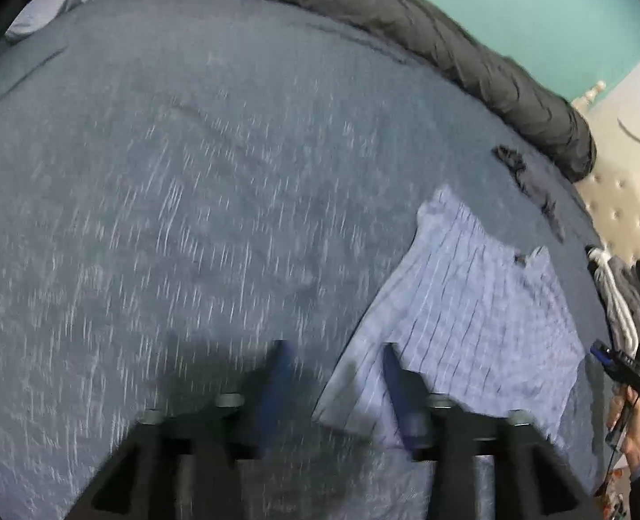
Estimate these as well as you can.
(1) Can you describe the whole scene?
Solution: A large bed with a dark blue-grey cover fills most of the view, with a light checked piece of fabric and a small dark strip of cloth lying on it. Two black gripper fingers reach in from the bottom, and a hand holding a black device shows at the right edge. A rolled dark grey cover, a cream tufted panel and a pale green wall are visible towards the top right.
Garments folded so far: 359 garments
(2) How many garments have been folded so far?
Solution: So far, 359 garments have been folded.
(3) Ranking the spot at pixel column 497, row 296 and the spot at pixel column 357, row 308 by distance from the camera, which comes out farther? Format: JSON
Solution: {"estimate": "spot at pixel column 497, row 296"}
(4) quick q: the blue-grey bed at column 178, row 194 under 200mm from the cam? Format: JSON
Solution: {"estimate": true}
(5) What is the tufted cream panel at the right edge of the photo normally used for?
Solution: Backing the head of a bed
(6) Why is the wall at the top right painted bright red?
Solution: The wall at the top right is not red; it is a pale mint green.
